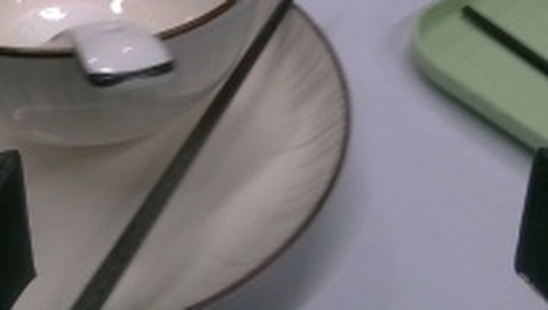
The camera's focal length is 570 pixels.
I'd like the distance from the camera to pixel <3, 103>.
14.4cm
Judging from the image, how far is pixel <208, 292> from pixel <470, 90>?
14.1cm
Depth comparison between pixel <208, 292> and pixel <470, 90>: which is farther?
pixel <470, 90>
